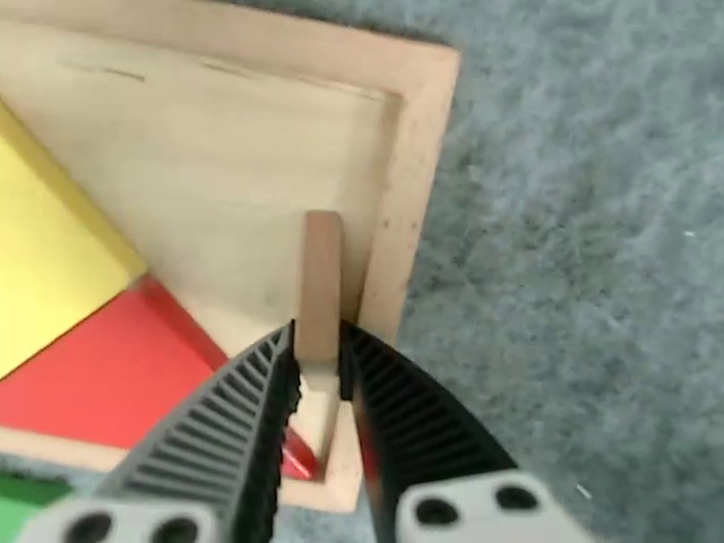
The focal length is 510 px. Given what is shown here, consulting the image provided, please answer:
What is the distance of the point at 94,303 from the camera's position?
0.114 metres

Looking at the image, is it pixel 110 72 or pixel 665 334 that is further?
pixel 665 334

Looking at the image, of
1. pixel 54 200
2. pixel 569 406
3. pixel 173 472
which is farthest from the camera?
pixel 569 406

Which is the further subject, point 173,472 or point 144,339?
point 144,339

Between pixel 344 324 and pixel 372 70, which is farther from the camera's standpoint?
pixel 344 324

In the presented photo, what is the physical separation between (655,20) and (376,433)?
0.293ft

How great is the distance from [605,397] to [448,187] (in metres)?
0.069

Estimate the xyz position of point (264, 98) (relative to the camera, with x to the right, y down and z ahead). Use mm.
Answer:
(-17, -32, 99)

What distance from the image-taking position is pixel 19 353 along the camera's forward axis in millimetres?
120

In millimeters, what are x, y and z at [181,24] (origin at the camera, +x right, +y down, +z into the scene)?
(-30, -43, 93)

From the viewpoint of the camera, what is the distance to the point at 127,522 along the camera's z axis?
68mm

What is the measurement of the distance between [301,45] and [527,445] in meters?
0.110

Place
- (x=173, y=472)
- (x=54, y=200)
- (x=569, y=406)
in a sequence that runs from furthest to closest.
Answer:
(x=569, y=406) → (x=54, y=200) → (x=173, y=472)

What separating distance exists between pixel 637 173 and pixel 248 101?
0.080 m

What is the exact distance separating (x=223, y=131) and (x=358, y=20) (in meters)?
0.033

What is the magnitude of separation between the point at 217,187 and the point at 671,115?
91 mm

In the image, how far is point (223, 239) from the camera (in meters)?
0.110

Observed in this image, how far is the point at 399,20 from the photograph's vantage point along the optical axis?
95 millimetres

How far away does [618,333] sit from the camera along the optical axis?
4.74 inches

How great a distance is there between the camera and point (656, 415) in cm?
13.0

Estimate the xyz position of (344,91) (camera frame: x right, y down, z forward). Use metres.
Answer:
(-0.001, -0.033, 0.098)

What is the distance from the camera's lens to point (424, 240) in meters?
0.111

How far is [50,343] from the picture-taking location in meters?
0.119
